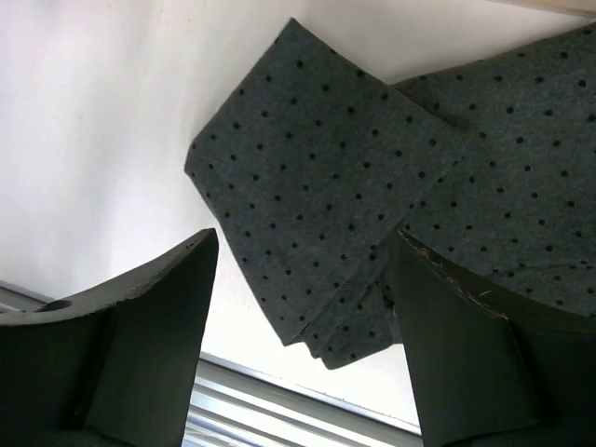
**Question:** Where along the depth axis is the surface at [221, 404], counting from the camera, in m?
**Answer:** about 0.378 meters

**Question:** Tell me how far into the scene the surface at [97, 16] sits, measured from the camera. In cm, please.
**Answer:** about 32.9 centimeters

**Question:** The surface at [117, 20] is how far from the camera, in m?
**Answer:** about 0.326 meters

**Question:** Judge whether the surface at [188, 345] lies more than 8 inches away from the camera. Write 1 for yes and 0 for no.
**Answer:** 0

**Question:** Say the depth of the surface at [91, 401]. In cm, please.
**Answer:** about 7.6 centimeters

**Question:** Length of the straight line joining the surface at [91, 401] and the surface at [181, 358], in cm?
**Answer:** about 4.3 centimeters

